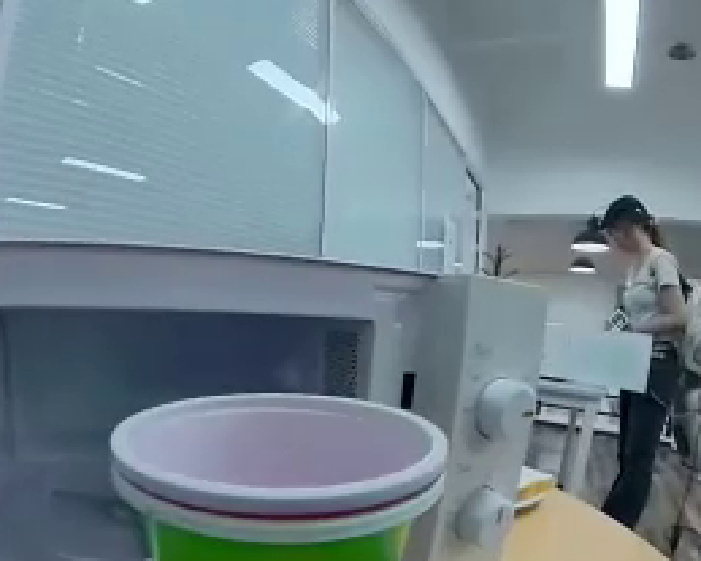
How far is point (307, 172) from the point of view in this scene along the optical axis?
1498 millimetres

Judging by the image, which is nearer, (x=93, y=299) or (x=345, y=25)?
(x=93, y=299)

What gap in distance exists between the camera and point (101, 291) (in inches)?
7.03

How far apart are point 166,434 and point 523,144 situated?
5.140m

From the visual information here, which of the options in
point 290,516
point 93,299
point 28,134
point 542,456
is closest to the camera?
point 290,516

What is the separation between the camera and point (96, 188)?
0.767 meters

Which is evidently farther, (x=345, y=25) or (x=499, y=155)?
(x=499, y=155)

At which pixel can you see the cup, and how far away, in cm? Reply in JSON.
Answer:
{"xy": [280, 505], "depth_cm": 5.7}

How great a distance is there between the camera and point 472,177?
4091 mm

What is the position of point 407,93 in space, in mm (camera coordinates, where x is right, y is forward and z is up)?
(351, 2452, 1110)

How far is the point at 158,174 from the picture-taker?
0.918 meters

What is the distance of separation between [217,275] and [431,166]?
9.264ft

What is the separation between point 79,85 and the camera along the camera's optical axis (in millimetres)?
730

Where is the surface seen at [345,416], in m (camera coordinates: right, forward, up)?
(-0.001, 0.104, -0.035)

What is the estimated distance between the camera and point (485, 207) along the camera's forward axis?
4.756 metres

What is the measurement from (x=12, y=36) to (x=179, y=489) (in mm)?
955

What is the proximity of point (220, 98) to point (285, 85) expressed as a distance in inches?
13.62

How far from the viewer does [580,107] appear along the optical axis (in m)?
4.235
